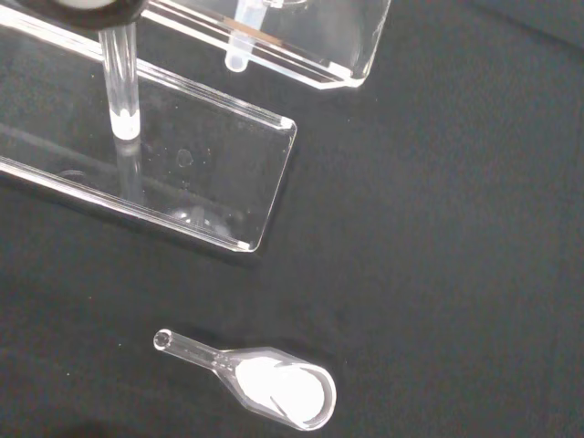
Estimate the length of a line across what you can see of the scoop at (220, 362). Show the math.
Real span ≈ 11.1 cm
Edges: (154, 336), (334, 408)
Span in pixels = √((334 − 154)² + (408 − 336)²) = 194 px
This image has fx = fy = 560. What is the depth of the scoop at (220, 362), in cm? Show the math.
Depth = focal length × real span / span in pixels = 560 × 11.1 / 194 = 32.0 cm
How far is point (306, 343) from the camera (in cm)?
33.7
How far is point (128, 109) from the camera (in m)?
0.311
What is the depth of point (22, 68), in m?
0.343
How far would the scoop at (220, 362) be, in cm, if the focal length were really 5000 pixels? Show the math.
Depth = focal length × real span / span in pixels = 5000 × 11.1 / 194 = 286.1 cm
